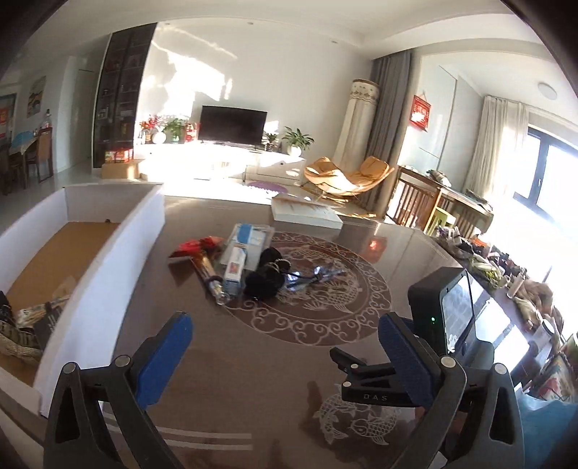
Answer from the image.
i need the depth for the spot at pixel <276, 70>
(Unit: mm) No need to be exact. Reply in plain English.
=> 2278 millimetres or so.
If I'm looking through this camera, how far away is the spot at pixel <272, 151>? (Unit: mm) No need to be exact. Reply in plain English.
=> Maybe 2875 millimetres.
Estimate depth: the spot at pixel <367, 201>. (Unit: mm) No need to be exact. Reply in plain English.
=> Somewhere near 2679 millimetres.
